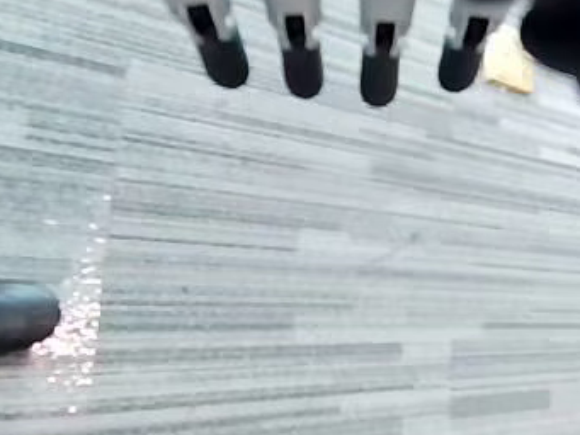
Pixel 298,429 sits 64.7 cm from the camera.
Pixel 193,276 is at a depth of 61.5 cm.
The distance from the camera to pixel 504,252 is 79.6 cm.
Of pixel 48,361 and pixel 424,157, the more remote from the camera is pixel 424,157.
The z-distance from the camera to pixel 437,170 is 75.5 cm.
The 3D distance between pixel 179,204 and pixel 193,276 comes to 8.3 cm.
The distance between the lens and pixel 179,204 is 61.4 cm.
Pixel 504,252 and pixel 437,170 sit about 18.3 cm from each other.
